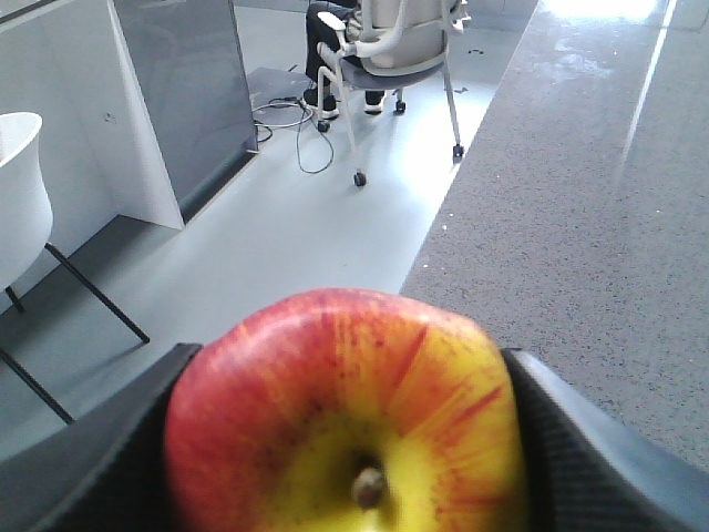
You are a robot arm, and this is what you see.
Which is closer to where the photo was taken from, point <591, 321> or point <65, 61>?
Point <591, 321>
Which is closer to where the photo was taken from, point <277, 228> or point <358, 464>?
Point <358, 464>
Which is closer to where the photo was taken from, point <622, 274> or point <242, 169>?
Point <622, 274>
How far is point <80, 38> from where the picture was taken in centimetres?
About 176 centimetres
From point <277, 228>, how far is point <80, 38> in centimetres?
About 93 centimetres
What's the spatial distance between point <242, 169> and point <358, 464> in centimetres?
About 253 centimetres
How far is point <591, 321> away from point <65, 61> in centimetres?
About 188 centimetres
